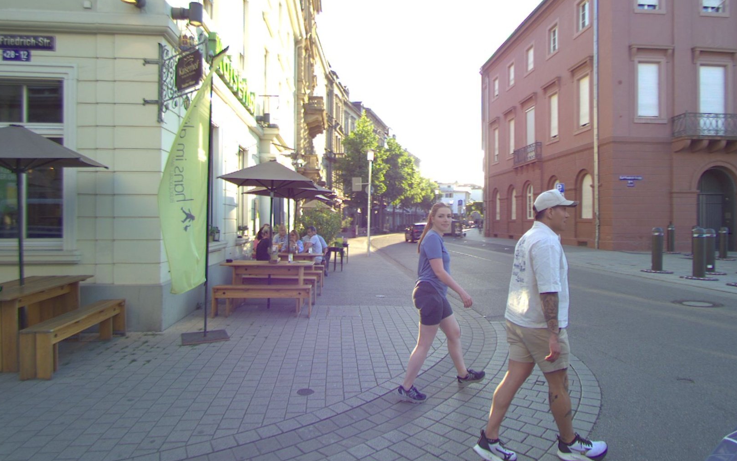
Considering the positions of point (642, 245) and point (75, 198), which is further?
point (642, 245)

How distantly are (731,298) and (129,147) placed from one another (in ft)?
33.7

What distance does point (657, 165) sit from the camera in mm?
20927

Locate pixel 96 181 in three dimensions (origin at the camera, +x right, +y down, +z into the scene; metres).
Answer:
(-3.67, -0.64, 6.14)

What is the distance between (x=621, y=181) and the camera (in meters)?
20.9

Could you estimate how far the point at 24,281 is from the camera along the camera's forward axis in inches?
233

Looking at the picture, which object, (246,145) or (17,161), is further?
(246,145)

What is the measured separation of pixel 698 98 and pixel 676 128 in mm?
1833

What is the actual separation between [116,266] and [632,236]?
70.8ft

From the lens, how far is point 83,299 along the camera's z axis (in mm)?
6102

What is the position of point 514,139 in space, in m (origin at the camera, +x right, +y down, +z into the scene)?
(10.86, -6.49, 33.06)

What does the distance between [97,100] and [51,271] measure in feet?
7.48

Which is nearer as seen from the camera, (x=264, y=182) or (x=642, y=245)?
(x=264, y=182)

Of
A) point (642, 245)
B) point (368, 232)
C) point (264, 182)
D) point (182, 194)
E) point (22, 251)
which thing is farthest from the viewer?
point (368, 232)

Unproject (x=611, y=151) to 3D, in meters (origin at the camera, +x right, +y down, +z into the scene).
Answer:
(11.50, -3.61, 21.06)

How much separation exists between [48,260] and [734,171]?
26825mm

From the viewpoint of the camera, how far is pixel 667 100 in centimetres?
2097

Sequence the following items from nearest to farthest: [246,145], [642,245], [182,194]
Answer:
[182,194] < [246,145] < [642,245]

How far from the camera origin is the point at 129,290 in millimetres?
6136

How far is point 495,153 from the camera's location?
1456 inches

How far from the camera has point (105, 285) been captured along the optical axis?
611 centimetres

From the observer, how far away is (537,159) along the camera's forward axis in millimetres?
28077

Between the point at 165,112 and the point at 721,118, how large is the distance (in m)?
25.1
